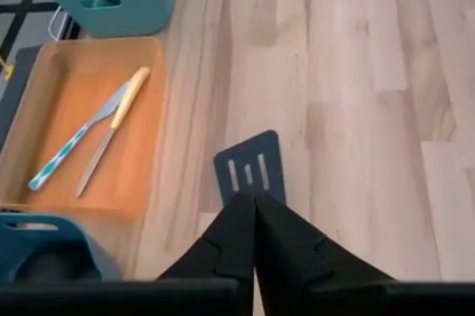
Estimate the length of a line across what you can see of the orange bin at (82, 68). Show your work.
Real size ~ 19.4 cm
Opposite edges: (18, 112), (157, 135)
Size in pixels = sqrt((157 - 18)**2 + (135 - 112)**2) = 141 px
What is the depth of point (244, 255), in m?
0.07
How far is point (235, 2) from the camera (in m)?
0.62
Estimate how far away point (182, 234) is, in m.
0.46
